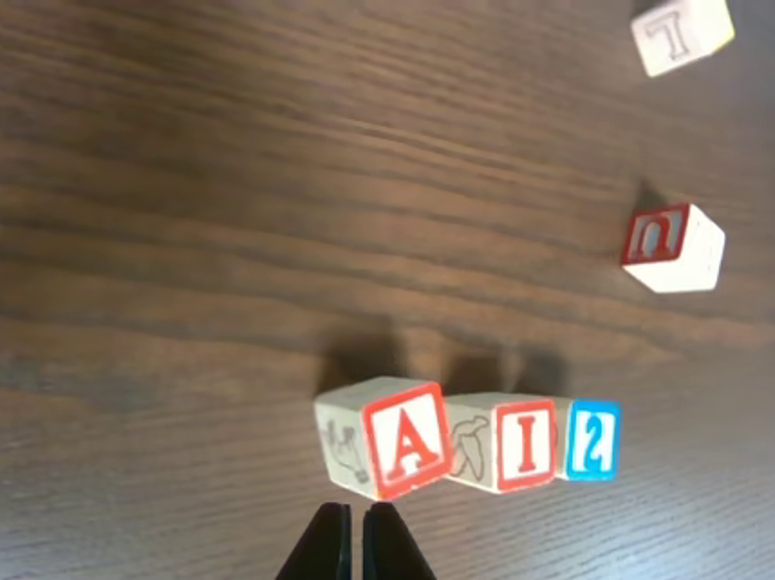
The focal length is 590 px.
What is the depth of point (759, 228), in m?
0.353
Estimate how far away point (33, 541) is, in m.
0.151
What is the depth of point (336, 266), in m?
0.200
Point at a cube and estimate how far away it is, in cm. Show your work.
Position in the image: (503, 423)
Edge pixels: (502, 394), (502, 492)
Size in pixels = 492 - 394 = 98 px
Real size ~ 3.3 cm
Distance = focal length * real size / size in pixels = 590 * 3.3 / 98 = 19.9 cm
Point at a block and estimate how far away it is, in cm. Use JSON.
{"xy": [382, 423], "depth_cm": 17.1}
